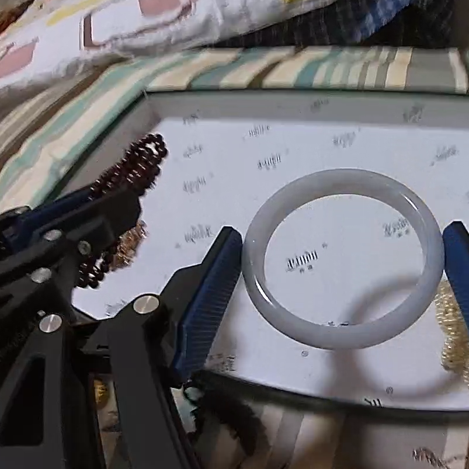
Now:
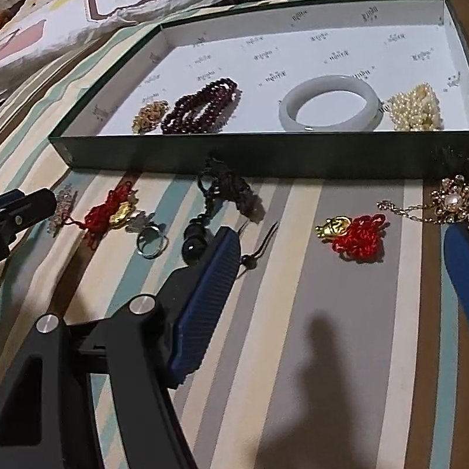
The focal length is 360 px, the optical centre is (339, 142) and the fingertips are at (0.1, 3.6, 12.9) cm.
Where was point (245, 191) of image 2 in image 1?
[243, 409]
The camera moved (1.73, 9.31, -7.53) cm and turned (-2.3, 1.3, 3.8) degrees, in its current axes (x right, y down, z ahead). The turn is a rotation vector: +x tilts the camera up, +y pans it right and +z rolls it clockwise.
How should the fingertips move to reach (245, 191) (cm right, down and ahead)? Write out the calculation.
Match in image 1: (243, 409)
Lens distortion: too large to triangulate
Estimated depth ≈ 19.3 cm
Right of the camera ≈ -5.3 cm
Down from the camera ≈ 2.7 cm
From the fingertips = (right, down, depth) − fingertips = (-5.3, 2.7, 19.3) − (0.1, 3.6, 12.9) = (-5.4, -0.9, 6.4) cm
Between the fingers? no
